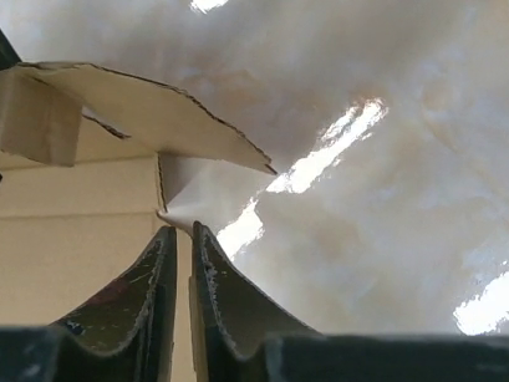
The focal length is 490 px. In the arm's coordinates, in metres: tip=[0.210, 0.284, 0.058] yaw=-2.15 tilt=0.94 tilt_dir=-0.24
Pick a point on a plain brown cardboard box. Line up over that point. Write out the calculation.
Plain brown cardboard box: pixel (20, 256)
Spot straight below the gripper: (234, 222)
Error right in the picture ~ -0.109 m
Error up in the picture ~ -0.022 m
Picture right, in the arm's axes = (cos(yaw), sin(yaw)) = (cos(-2.15), sin(-2.15)) = (-0.547, -0.837)
Picture up, in the arm's axes = (-sin(yaw), cos(yaw)) = (0.837, -0.547)
Move = error right * picture right + error up * picture up = -0.109 * (-0.547, -0.837) + (-0.022) * (0.837, -0.547) = (0.041, 0.103) m
Target = tip + move = (0.210, 0.284) + (0.041, 0.103) = (0.251, 0.387) m
Length of the move = sqrt(0.041**2 + 0.103**2) = 0.111 m
Lined up already (within 0.02 m)? 0.111 >= 0.02, so no
